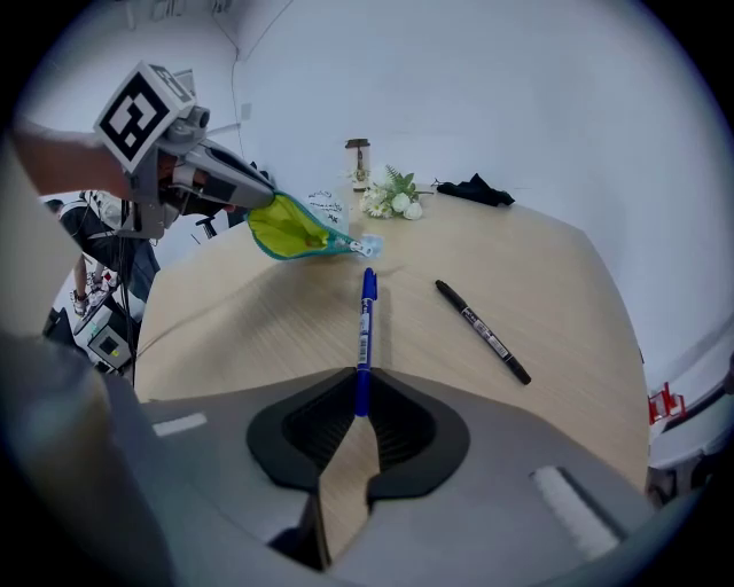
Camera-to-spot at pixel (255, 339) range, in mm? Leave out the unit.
172
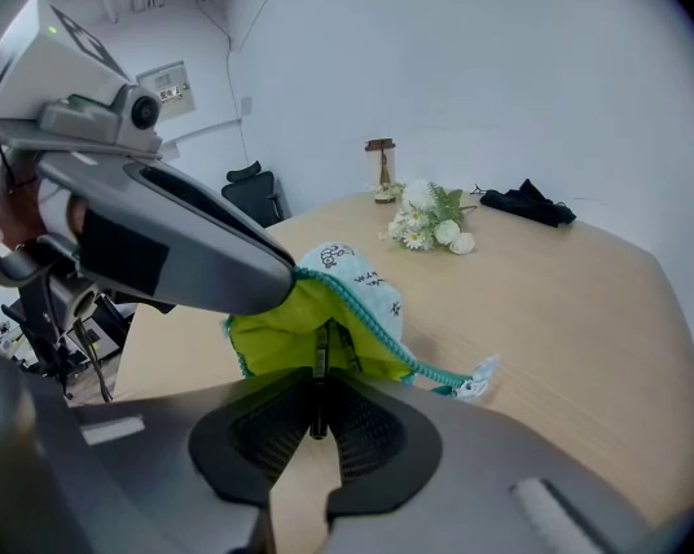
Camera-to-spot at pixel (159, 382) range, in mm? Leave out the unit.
174
